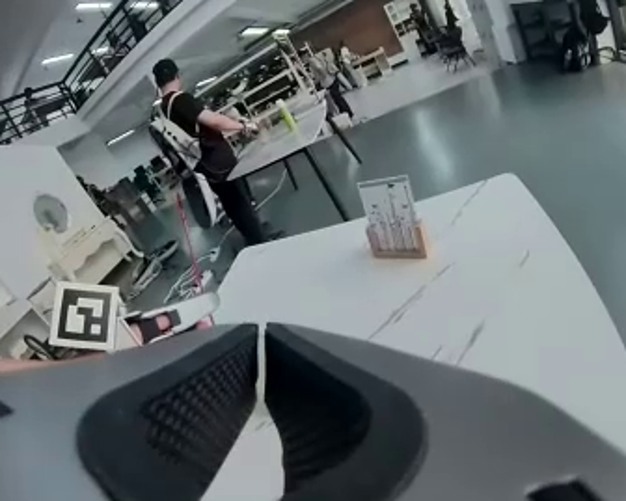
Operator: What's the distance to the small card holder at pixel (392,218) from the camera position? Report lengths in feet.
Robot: 1.6
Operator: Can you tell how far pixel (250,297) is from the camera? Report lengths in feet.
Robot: 2.1
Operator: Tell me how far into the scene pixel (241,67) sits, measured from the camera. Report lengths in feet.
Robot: 11.0
